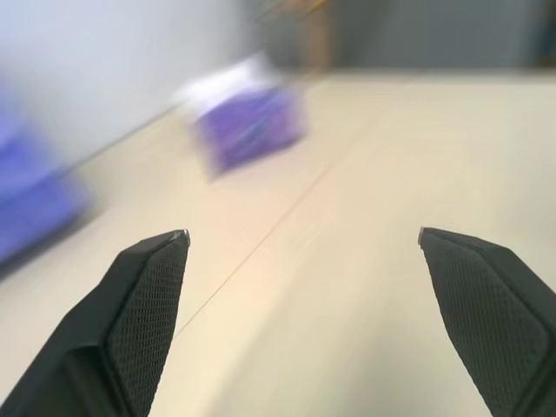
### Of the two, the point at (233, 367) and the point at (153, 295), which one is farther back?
The point at (233, 367)

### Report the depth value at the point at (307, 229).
Approximately 31.7 cm

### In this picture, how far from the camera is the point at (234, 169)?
Approximately 43.0 cm

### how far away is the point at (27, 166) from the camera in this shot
Approximately 34.5 cm

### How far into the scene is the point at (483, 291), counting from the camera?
Approximately 7.3 cm

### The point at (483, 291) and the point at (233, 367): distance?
Approximately 17.5 cm

